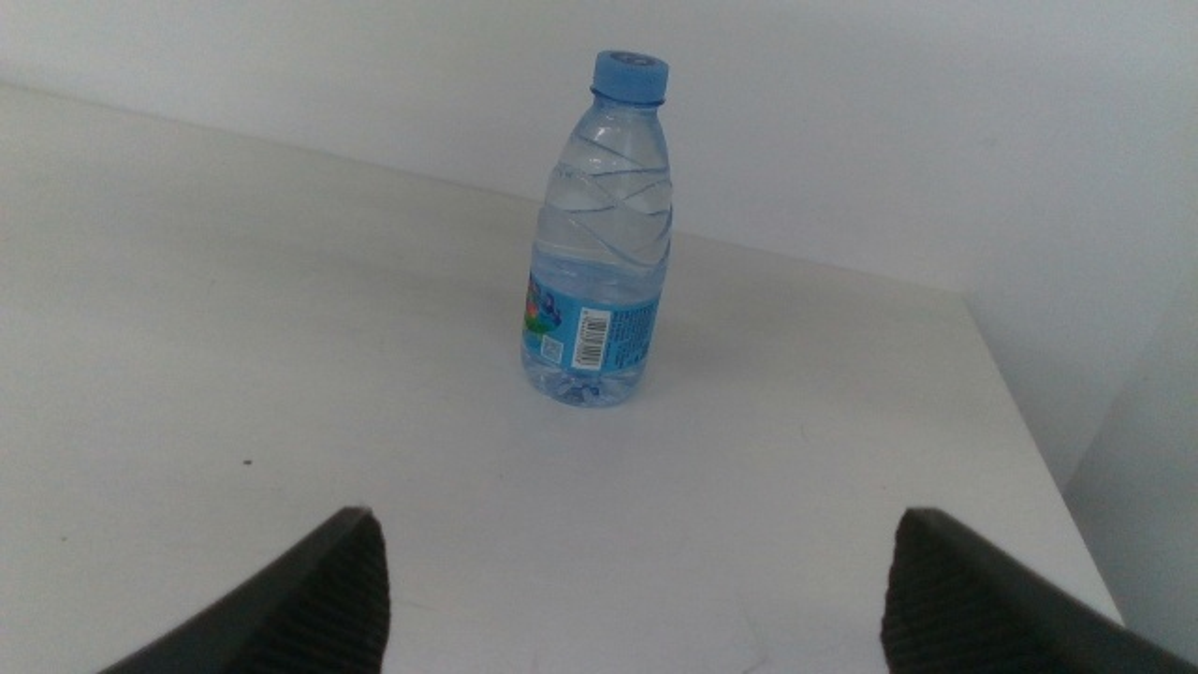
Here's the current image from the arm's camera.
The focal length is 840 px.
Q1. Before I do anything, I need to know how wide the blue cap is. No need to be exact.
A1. About 31 mm.

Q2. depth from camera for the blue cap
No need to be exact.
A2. About 351 mm.

